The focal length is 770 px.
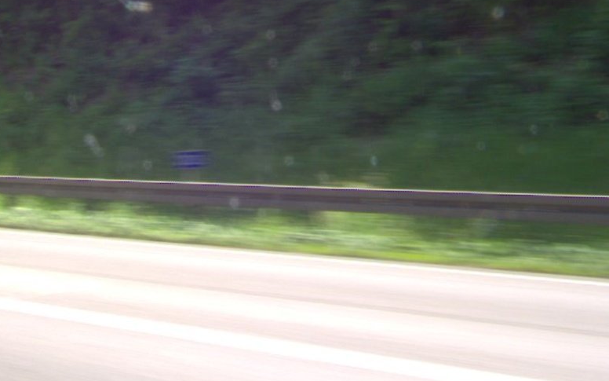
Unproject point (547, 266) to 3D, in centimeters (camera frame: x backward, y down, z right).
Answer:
(-876, 77, 257)

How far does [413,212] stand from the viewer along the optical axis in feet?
32.1

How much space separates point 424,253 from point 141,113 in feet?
32.1

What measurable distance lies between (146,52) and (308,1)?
14.0 ft

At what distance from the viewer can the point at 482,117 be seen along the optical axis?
13.8 metres

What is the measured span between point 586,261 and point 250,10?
14.0m

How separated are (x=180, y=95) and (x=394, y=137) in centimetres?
578

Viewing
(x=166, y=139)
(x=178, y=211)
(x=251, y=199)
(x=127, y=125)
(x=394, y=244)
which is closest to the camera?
(x=394, y=244)

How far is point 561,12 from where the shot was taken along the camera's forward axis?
52.3 ft

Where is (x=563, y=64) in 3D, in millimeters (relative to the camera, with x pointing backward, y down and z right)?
(-15490, -2365, 4931)

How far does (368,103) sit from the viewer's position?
49.1 ft

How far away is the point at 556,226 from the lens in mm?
10418

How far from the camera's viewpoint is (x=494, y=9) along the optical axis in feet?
59.2

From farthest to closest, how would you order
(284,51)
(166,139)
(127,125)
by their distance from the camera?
1. (284,51)
2. (127,125)
3. (166,139)

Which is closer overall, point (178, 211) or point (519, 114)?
point (178, 211)

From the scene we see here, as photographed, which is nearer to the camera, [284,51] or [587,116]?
[587,116]

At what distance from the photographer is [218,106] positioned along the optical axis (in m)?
17.6

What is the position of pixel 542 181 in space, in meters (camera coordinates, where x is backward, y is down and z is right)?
(-11.82, -0.15, 3.44)

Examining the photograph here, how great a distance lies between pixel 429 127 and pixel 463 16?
18.1 ft

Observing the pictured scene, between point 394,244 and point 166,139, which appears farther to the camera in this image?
point 166,139

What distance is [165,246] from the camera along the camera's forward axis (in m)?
10.3

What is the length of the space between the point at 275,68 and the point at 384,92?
4.43 meters

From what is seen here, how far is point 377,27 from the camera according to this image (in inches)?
739
